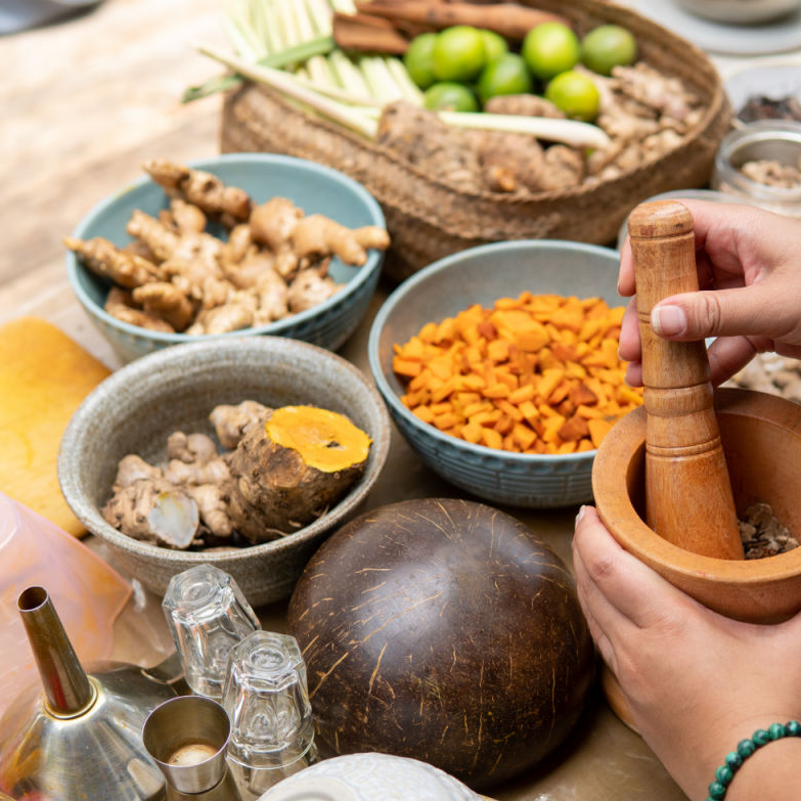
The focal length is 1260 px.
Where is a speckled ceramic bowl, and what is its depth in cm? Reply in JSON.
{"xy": [189, 409], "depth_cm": 71.6}
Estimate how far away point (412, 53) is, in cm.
96.8
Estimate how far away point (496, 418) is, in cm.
69.9
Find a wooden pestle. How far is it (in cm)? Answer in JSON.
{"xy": [680, 398], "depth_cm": 53.8}
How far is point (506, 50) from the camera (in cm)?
97.5
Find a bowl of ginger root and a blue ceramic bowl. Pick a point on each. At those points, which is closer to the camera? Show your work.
Bowl of ginger root: pixel (223, 459), depth: about 68.4 cm
Blue ceramic bowl: pixel (261, 188), depth: about 87.3 cm
Depths: 68.4 < 87.3
Answer: bowl of ginger root
